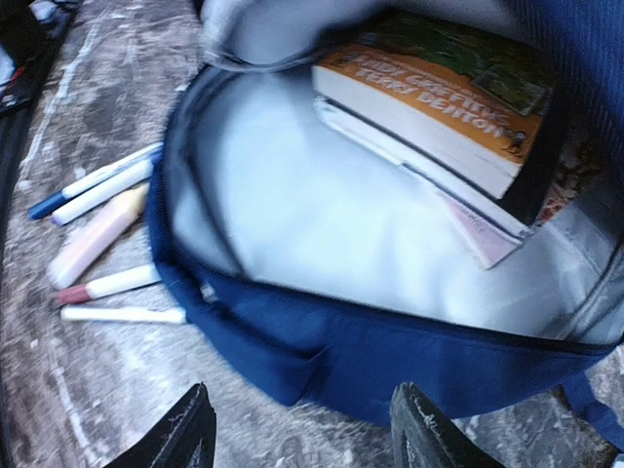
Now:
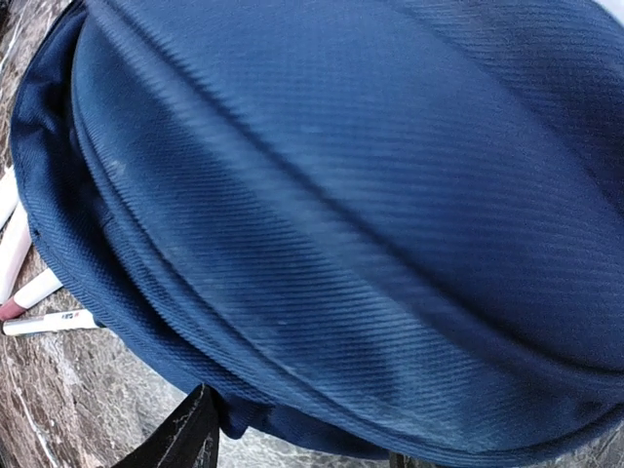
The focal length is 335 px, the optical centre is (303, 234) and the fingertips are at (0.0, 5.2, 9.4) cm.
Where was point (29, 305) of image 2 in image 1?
[97, 295]
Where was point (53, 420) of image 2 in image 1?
[99, 400]
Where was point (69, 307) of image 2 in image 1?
[150, 303]
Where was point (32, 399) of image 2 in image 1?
[77, 379]
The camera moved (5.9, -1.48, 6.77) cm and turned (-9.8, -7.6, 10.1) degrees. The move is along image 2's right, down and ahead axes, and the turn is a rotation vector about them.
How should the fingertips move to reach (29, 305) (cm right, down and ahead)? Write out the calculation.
Match in image 1: (97, 295)
Lens distortion: too large to triangulate
Depth by eye ≈ 15.0 cm
Right of the camera ≈ -16.3 cm
Down from the camera ≈ 4.2 cm
From the fingertips = (right, down, depth) - fingertips = (-16.3, 4.2, 15.0) - (0.0, 5.2, 9.4) = (-16.3, -1.0, 5.6) cm
Would the fingertips close on that exact spot? no
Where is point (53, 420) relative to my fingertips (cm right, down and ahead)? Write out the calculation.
Match in image 1: (99, 400)
Lens distortion: too large to triangulate
Depth by eye ≈ 14.0 cm
Right of the camera ≈ -15.0 cm
Down from the camera ≈ 11.2 cm
From the fingertips = (right, down, depth) - fingertips = (-15.0, 11.2, 14.0) - (0.0, 5.2, 9.4) = (-15.0, 6.0, 4.6) cm
Would the fingertips close on that exact spot? no
